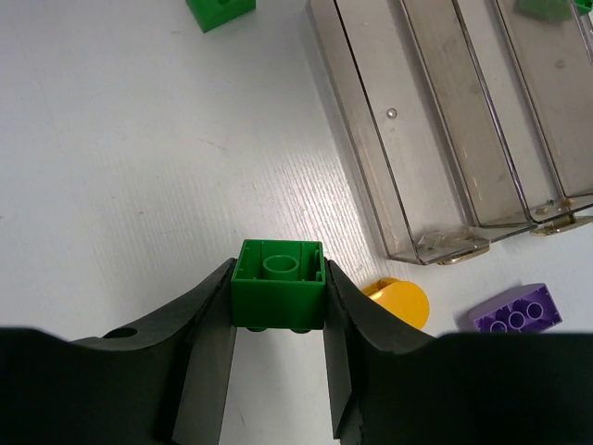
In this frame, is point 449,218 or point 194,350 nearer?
point 194,350

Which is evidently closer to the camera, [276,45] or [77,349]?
[77,349]

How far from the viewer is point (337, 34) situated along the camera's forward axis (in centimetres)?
29.2

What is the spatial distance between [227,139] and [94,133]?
101mm

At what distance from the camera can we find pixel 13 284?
0.868ft

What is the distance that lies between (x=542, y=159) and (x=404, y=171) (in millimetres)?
119

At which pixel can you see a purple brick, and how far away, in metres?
(513, 311), 0.271 metres

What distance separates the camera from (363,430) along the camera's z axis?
0.227ft

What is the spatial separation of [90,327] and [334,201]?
8.10 inches

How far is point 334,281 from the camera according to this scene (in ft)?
0.386

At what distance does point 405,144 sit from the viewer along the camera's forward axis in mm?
291

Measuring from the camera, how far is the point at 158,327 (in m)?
0.078

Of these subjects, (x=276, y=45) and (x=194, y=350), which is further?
(x=276, y=45)

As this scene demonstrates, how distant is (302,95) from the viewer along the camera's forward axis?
11.33 inches

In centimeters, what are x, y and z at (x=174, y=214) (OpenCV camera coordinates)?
(-9.3, -1.0, 27.5)

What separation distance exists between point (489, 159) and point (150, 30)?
0.274 meters

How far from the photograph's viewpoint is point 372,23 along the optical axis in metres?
0.295

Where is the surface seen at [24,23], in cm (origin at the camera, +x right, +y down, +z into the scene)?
(-20.9, -15.7, 27.6)
